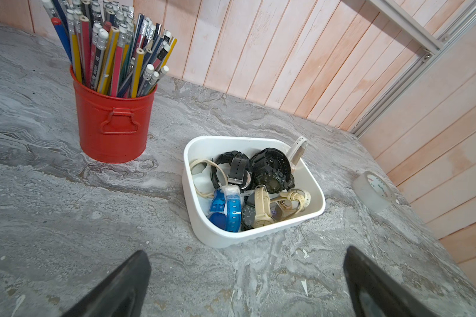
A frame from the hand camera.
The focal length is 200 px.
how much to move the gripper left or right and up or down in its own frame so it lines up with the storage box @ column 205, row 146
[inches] Left 2.7 in, down 2.4 in.
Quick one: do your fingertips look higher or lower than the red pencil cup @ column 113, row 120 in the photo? Lower.
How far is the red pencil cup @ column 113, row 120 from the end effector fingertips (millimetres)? About 240 mm.
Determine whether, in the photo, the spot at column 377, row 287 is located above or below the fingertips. Below.
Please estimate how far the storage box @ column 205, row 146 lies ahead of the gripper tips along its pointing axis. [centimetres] About 22.9 cm.
